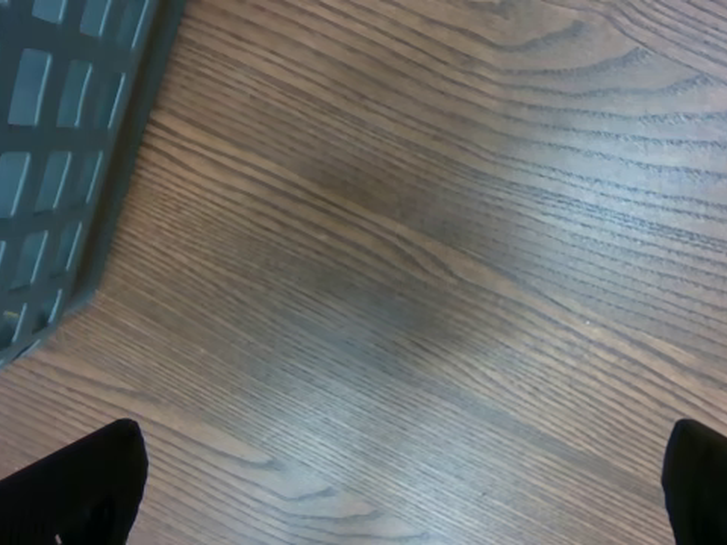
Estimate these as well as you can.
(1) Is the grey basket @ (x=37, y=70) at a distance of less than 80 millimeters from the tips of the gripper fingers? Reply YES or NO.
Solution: NO
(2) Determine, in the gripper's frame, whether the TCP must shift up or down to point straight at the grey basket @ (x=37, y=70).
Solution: up
